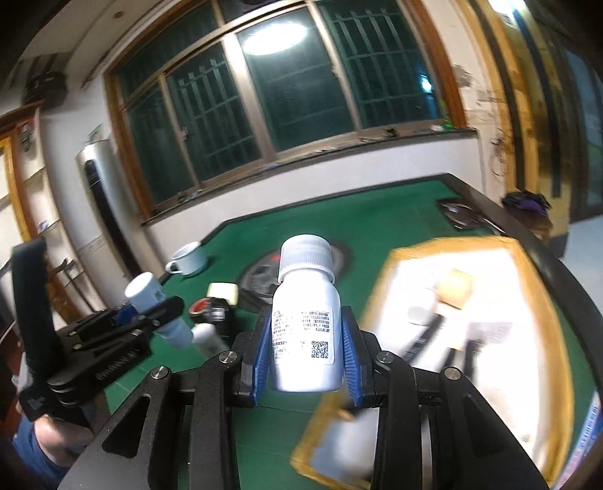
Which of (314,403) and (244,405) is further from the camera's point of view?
(314,403)

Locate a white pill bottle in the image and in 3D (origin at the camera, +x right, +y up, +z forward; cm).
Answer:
[306,328], at (0.1, -3.0, 9.3)

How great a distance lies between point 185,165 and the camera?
5.302 ft

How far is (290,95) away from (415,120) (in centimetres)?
87.0

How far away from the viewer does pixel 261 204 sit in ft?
5.026

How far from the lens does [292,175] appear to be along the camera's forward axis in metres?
1.408

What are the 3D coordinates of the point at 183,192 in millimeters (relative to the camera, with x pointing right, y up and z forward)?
(-988, 519, 1686)

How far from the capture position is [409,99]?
1.187 m

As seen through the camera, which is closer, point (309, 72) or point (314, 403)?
point (314, 403)

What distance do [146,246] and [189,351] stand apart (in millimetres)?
1841

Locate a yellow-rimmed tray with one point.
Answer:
(510, 373)

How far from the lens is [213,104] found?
1420 mm

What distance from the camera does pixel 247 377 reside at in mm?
71

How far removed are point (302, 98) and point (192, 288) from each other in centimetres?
143.2

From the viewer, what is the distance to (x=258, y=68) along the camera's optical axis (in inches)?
48.07

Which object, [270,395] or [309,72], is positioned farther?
[309,72]

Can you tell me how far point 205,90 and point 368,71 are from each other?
4.015 feet

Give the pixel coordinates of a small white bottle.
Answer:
(205, 333)

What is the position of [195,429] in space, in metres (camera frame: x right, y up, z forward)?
(-0.029, -0.047, 0.044)

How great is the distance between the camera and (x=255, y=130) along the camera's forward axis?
4.599ft
